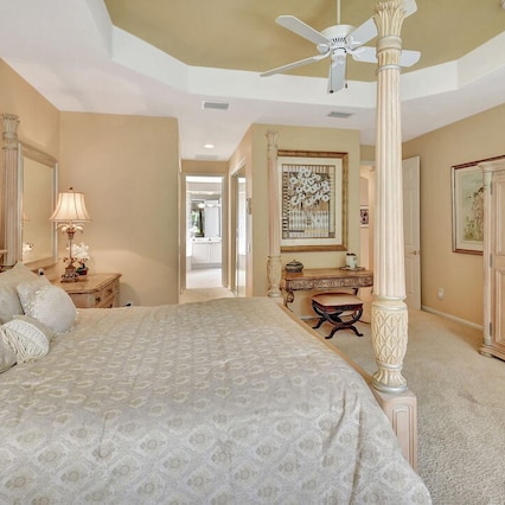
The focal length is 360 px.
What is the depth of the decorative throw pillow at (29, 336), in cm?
160.7
